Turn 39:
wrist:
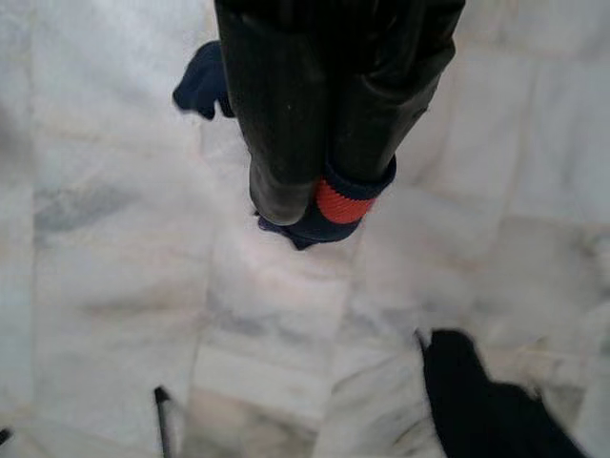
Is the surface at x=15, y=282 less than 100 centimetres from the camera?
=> Yes
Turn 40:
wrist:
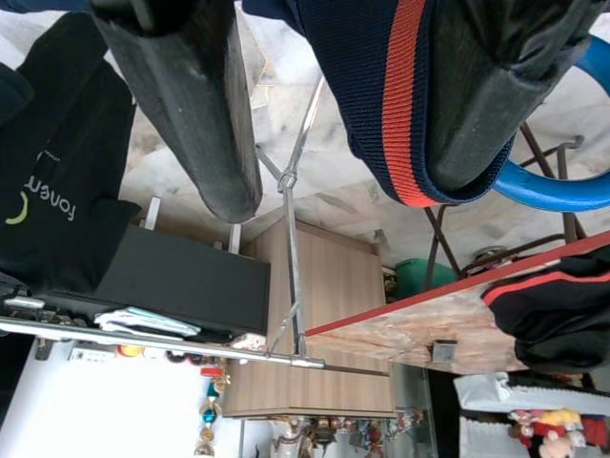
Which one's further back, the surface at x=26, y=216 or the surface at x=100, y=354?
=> The surface at x=100, y=354
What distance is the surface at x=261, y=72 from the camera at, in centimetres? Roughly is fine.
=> 107 centimetres
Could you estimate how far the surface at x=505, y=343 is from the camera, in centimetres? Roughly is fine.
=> 103 centimetres
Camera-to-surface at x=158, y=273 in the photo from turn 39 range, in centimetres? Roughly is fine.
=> 70 centimetres
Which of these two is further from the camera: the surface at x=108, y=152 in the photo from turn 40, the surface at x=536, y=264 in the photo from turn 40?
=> The surface at x=108, y=152 in the photo from turn 40
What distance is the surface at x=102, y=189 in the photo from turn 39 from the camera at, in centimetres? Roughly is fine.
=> 65 centimetres
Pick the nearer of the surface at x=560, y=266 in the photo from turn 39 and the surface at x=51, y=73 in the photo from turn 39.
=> The surface at x=51, y=73 in the photo from turn 39
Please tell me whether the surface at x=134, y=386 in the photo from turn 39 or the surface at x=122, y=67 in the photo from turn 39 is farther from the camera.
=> The surface at x=134, y=386 in the photo from turn 39
